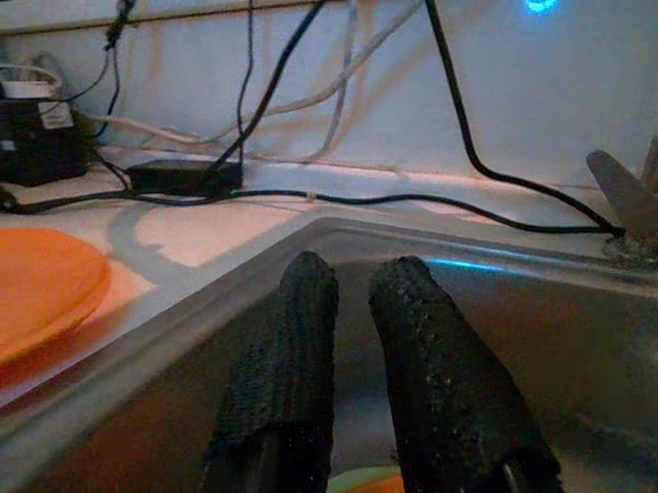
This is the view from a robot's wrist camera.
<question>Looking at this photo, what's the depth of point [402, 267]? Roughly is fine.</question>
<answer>approximately 0.09 meters</answer>
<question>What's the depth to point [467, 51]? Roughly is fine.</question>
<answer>approximately 0.35 meters</answer>
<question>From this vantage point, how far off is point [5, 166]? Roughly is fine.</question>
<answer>approximately 0.54 meters</answer>
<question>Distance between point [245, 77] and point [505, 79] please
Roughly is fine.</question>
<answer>approximately 0.27 meters</answer>
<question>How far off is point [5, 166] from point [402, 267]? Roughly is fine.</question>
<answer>approximately 0.63 meters</answer>
